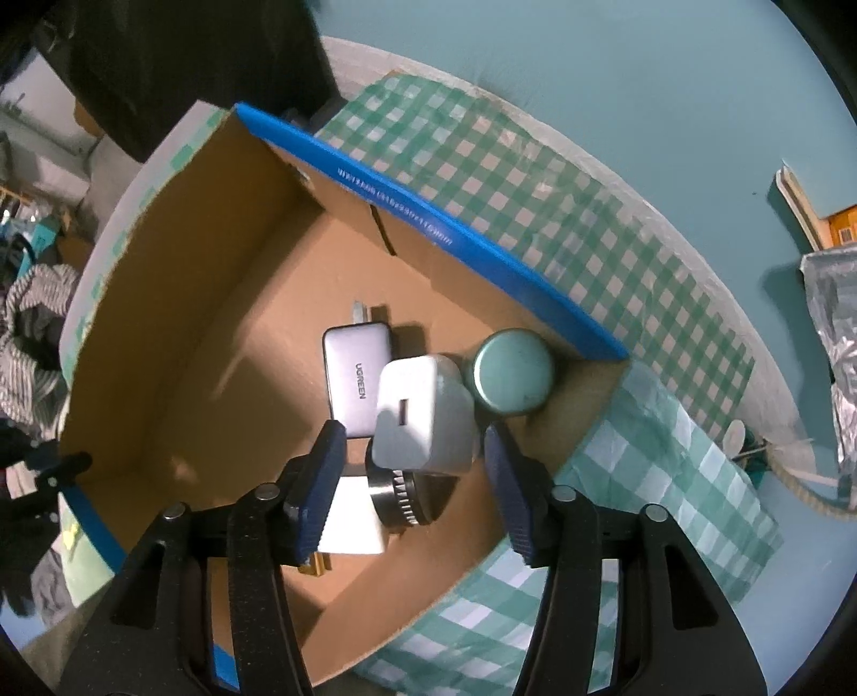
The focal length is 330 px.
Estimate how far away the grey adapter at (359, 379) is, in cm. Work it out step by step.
Actual size ≈ 6.6 cm
Edges: (355, 324), (365, 438)
Size in the image = √((365 - 355)² + (438 - 324)²) = 114 px
Depth = focal length · actual size / size in the image = 330 · 6.6 / 114 = 19.1 cm
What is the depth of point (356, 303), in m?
0.208
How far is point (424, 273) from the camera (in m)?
0.215
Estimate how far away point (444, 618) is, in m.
0.210
